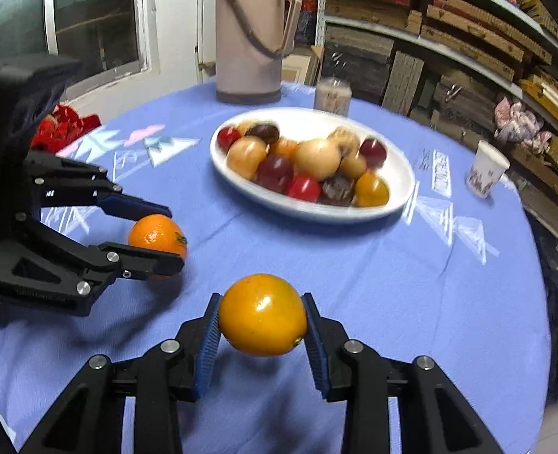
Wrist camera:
[request] i need the depth for the smooth yellow-orange fruit located at (262, 314)
[reply] 9.2 cm
[request] Compute the norm of the vector from the small can located at (333, 95) to the smooth yellow-orange fruit located at (262, 314).
[reply] 38.9 cm
[request] How far would I have to move to get from the point at (226, 272) to the point at (312, 164) in a straight line?
[reply] 12.4 cm
[request] What depth does the camera see the small can located at (333, 95) at?
[reply] 36.6 cm
[request] What is the distance between the camera and the point at (339, 370)?
[reply] 6.8 cm
[request] the camera and the point at (151, 181) more than 20 cm apart? Reply YES or NO.
[reply] YES
[request] Tell me the distance from the viewpoint to the point at (354, 319).
[reply] 17.4 cm
